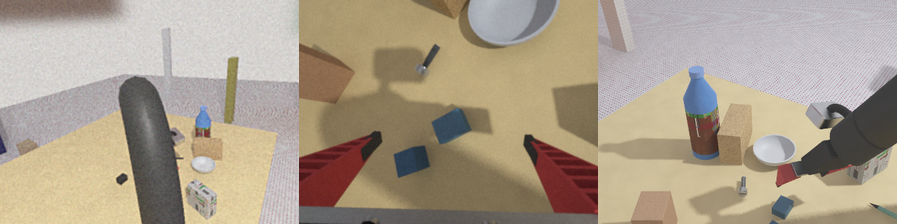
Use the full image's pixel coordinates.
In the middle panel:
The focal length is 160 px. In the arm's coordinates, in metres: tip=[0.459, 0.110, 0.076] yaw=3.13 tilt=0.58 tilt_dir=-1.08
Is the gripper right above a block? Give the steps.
Block: pixel (451, 126)
Going straight down, the gripper lands at: (478, 136)
Error right in the image: about -0.026 m
Error up in the image: about 0.011 m
Image right, in the arm's axes = (cos(yaw), sin(yaw)) = (cos(3.13), sin(3.13)) = (-1.000, 0.012)
Image up, in the arm's axes = (-sin(yaw), cos(yaw)) = (-0.012, -1.000)
Move = error right * image right + error up * image up = -0.026 * (-1.000, 0.012) + 0.011 * (-0.012, -1.000) = (0.026, -0.011) m
Goal = tip + move = (0.459, 0.110) + (0.026, -0.011) = (0.485, 0.099) m
Length of the move = sqrt(0.026^2 + (-0.011)^2) = 0.028 m
Lined up (within 0.02 m)? 0.028 >= 0.02, so no
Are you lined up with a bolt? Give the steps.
Bolt: pixel (427, 61)
Going straight down, the gripper lands at: (478, 136)
Error right in the image: about -0.065 m
Error up in the image: about 0.094 m
Image right, in the arm's axes = (cos(yaw), sin(yaw)) = (cos(3.13), sin(3.13)) = (-1.000, 0.012)
Image up, in the arm's axes = (-sin(yaw), cos(yaw)) = (-0.012, -1.000)
Move = error right * image right + error up * image up = -0.065 * (-1.000, 0.012) + 0.094 * (-0.012, -1.000) = (0.064, -0.095) m
Goal = tip + move = (0.459, 0.110) + (0.064, -0.095) = (0.523, 0.015) m
Length of the move = sqrt(0.064^2 + (-0.095)^2) = 0.115 m
Lined up (within 0.02 m)? 0.115 >= 0.02, so no
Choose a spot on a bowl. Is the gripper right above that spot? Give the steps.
Bowl: pixel (513, 7)
Going straight down, the gripper lands at: (478, 136)
Error right in the image: about 0.044 m
Error up in the image: about 0.155 m
Image right, in the arm's axes = (cos(yaw), sin(yaw)) = (cos(3.13), sin(3.13)) = (-1.000, 0.012)
Image up, in the arm's axes = (-sin(yaw), cos(yaw)) = (-0.012, -1.000)
Move = error right * image right + error up * image up = 0.044 * (-1.000, 0.012) + 0.155 * (-0.012, -1.000) = (-0.046, -0.154) m
Goal = tip + move = (0.459, 0.110) + (-0.046, -0.154) = (0.413, -0.044) m
Length of the move = sqrt((-0.046)^2 + (-0.154)^2) = 0.161 m
Lined up (within 0.02 m)? 0.161 >= 0.02, so no
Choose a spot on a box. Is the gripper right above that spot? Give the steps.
Box: pixel (319, 75)
Going straight down, the gripper lands at: (478, 136)
Error right in the image: about -0.220 m
Error up in the image: about 0.078 m
Image right, in the arm's axes = (cos(yaw), sin(yaw)) = (cos(3.13), sin(3.13)) = (-1.000, 0.012)
Image up, in the arm's axes = (-sin(yaw), cos(yaw)) = (-0.012, -1.000)
Move = error right * image right + error up * image up = -0.220 * (-1.000, 0.012) + 0.078 * (-0.012, -1.000) = (0.219, -0.081) m
Goal = tip + move = (0.459, 0.110) + (0.219, -0.081) = (0.678, 0.029) m
Length of the move = sqrt(0.219^2 + (-0.081)^2) = 0.233 m
Lined up (within 0.02 m)? 0.233 >= 0.02, so no
